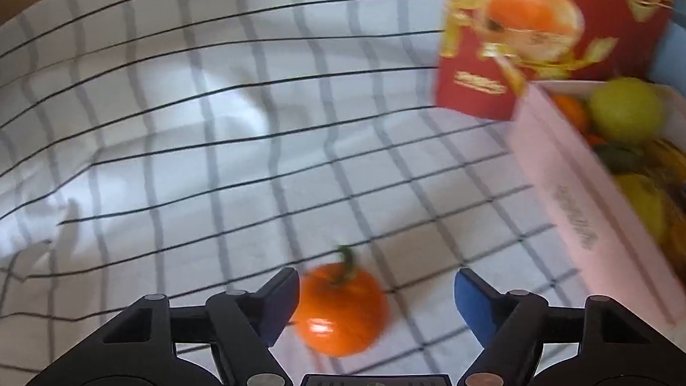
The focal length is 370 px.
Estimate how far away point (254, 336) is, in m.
0.08
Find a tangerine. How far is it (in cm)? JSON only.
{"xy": [342, 314], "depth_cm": 16.6}
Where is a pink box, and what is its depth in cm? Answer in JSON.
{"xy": [572, 176], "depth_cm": 22.2}
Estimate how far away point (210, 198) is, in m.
0.25
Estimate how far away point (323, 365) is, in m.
0.18
